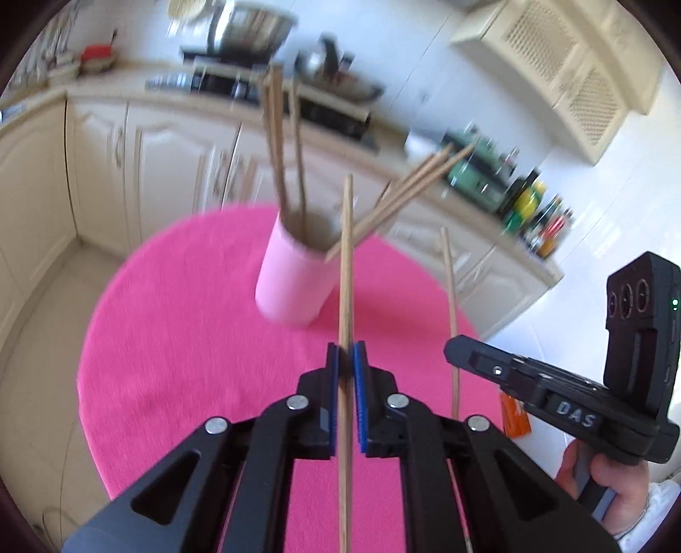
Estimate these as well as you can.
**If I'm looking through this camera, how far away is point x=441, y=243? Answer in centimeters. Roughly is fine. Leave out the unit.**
74

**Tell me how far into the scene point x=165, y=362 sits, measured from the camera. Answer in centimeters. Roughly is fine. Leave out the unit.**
19

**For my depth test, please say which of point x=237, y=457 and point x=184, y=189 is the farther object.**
point x=184, y=189

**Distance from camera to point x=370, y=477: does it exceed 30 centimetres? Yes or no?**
no

